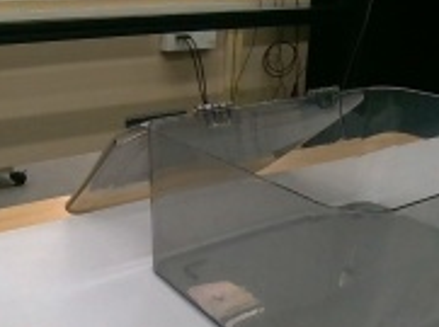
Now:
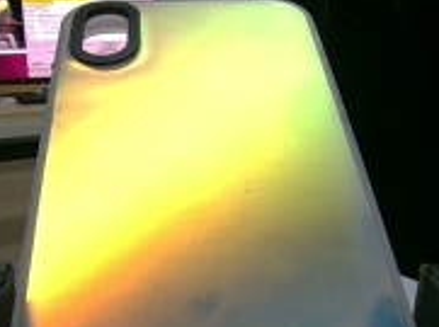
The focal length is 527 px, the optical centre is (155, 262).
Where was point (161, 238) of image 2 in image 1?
out of view
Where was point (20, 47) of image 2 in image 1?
out of view
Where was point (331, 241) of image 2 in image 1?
out of view
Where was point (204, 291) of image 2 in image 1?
out of view
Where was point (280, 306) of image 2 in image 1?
out of view
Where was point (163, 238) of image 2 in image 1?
out of view
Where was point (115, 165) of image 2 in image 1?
out of view
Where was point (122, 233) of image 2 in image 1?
out of view
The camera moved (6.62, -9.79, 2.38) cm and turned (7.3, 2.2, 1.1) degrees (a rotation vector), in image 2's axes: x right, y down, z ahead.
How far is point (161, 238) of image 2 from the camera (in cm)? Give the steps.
Same point in image 1: out of view, so can't triangulate
Depth by eye ~ 10.0 cm
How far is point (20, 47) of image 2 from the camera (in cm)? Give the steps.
Same point in image 1: out of view, so can't triangulate
Depth by eye ~ 161.1 cm
